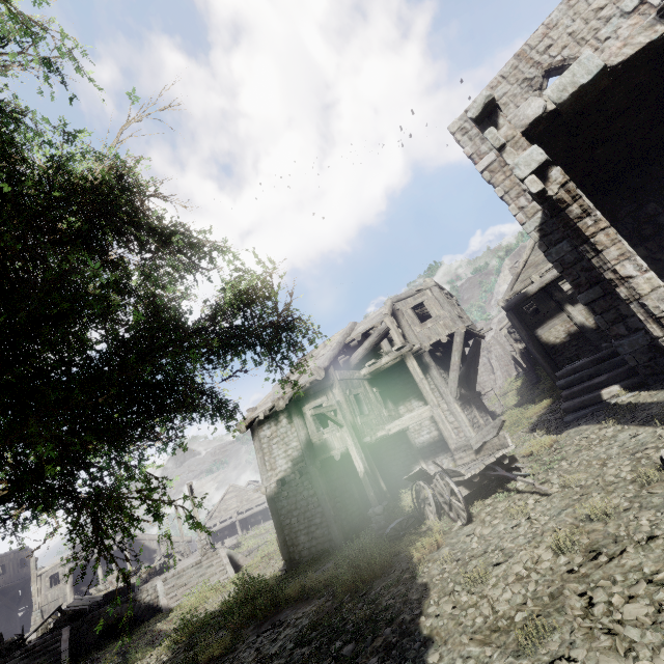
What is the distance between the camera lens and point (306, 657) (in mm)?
5551

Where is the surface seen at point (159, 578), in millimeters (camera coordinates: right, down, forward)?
(-11260, 16061, 21641)

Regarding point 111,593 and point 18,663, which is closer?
point 18,663

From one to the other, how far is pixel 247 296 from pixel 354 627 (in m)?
5.91

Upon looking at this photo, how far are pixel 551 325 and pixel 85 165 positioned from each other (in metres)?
23.1

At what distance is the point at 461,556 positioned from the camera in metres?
6.07

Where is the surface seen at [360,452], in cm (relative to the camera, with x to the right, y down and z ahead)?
(96, 408, 1120)

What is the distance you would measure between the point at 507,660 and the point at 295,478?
11.1m

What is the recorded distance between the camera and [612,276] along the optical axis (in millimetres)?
5879

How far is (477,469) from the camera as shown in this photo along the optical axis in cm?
755

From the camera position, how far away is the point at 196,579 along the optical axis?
19.9 meters

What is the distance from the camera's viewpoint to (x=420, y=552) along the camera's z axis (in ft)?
22.3

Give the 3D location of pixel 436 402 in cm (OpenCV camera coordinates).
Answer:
(427, 287, 1359)

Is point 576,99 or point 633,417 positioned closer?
point 576,99

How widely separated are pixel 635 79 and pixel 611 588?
26.6 ft

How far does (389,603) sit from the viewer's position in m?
5.88

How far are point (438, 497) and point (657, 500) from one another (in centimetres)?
452

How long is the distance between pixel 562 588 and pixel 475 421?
1307 centimetres

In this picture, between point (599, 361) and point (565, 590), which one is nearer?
point (565, 590)

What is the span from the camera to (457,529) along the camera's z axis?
24.3 feet

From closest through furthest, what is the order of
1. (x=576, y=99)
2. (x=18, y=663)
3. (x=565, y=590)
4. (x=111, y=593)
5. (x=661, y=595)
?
(x=661, y=595), (x=565, y=590), (x=576, y=99), (x=18, y=663), (x=111, y=593)

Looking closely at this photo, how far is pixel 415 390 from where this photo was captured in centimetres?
1628

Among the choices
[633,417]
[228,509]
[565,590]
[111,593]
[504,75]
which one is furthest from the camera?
[228,509]
